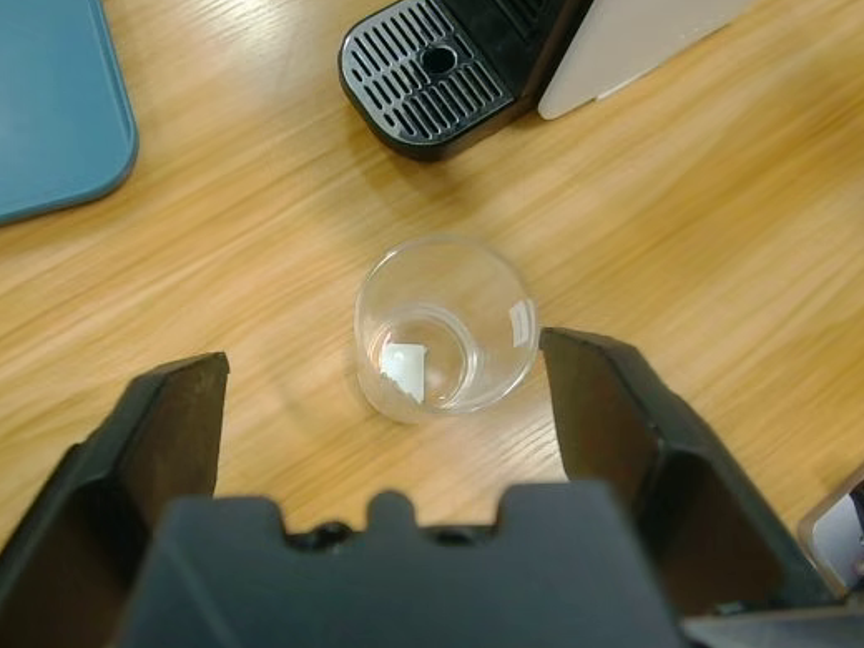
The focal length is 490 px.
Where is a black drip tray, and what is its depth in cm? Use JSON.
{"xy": [416, 73], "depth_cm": 26.7}
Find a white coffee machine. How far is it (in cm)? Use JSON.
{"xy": [500, 40], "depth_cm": 25.3}
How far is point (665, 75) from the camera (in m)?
0.307
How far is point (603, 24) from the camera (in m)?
0.225
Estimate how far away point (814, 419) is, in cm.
28.2
